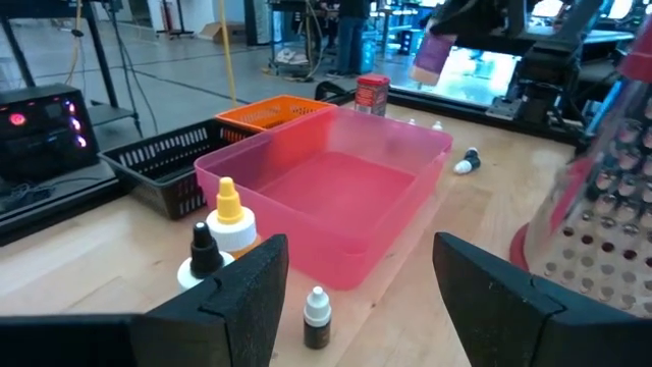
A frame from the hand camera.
<question>relative position of the tiny bottle seen at [207, 260] wrt fingertips in gripper coords</question>
<answer>Head 6.4 cm to the left, 2.5 cm down and 2.9 cm forward.</answer>
<question>am i left of the black basket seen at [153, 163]</question>
<answer>no</answer>
<question>How far must the end effector move forward until its tips are level with the black basket?</question>
<answer>About 28.0 cm, forward only.</answer>
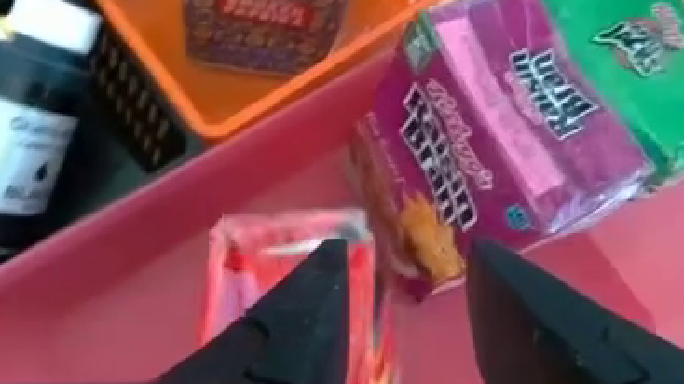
<question>am i left of the pink Raisin Bran carton seen at [498, 157]</question>
<answer>yes</answer>
<question>How far must the end effector move forward until its tips are level with the pink Raisin Bran carton seen at [498, 157]?</question>
<answer>About 5.6 cm, forward only.</answer>
